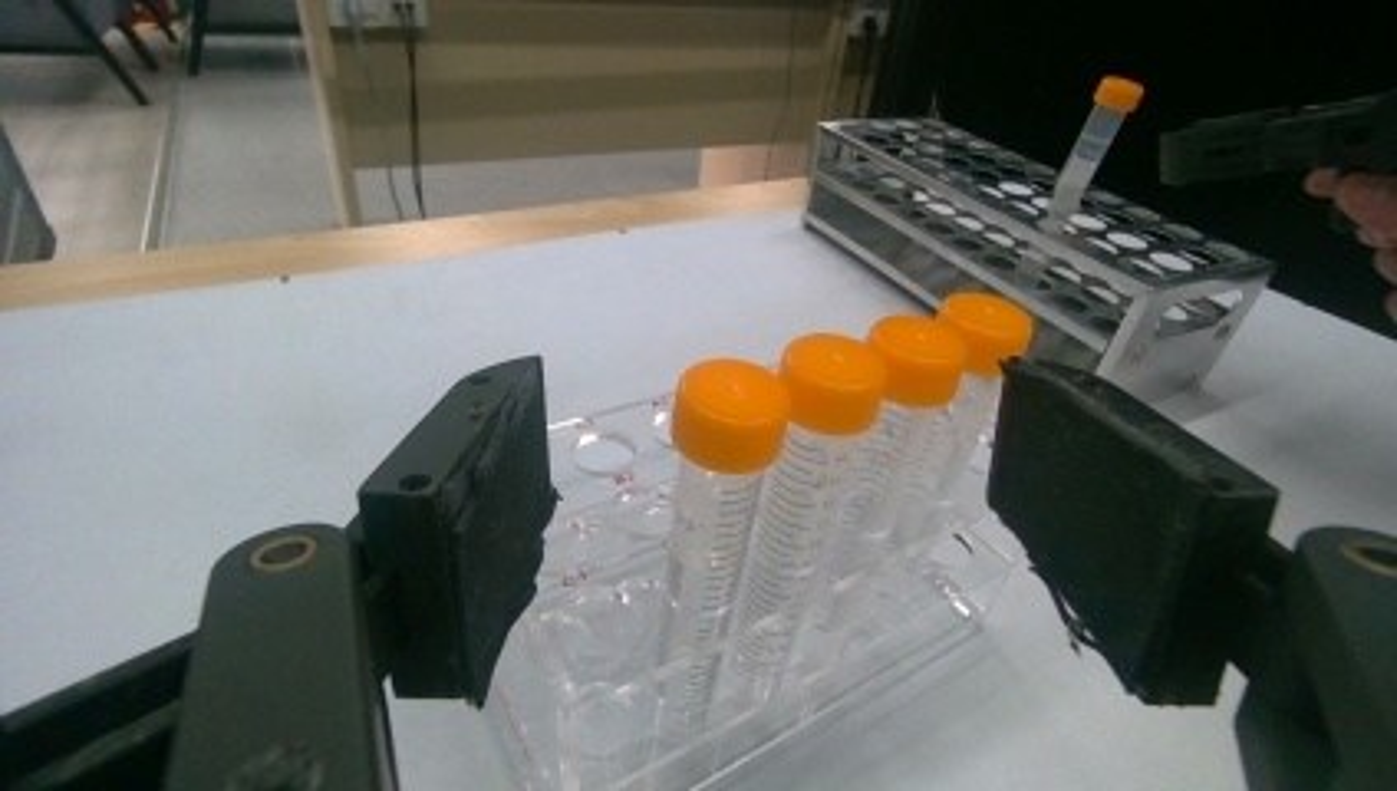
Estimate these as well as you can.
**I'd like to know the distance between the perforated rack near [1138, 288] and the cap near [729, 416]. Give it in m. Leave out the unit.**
0.263

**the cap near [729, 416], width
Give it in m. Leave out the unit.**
0.020

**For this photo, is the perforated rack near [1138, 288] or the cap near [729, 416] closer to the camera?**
cap

